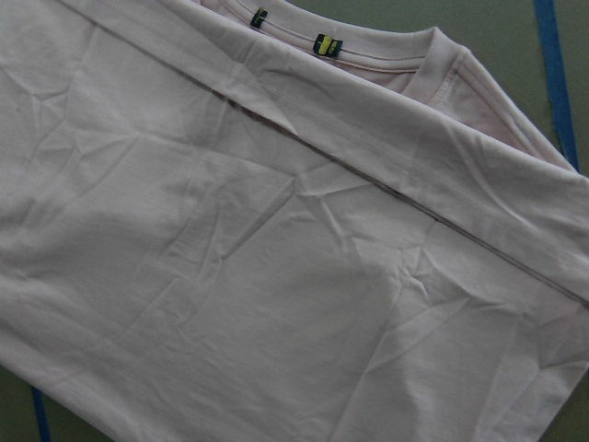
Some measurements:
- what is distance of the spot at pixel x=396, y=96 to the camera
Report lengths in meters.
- 0.249 meters
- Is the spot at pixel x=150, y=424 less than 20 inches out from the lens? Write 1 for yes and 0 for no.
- 1
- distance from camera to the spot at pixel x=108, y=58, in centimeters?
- 30.3 centimeters
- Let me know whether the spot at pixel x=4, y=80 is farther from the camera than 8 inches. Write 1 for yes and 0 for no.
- 1
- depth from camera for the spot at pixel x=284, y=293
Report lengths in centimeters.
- 27.7 centimeters
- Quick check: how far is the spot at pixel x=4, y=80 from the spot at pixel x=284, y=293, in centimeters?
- 26.7 centimeters
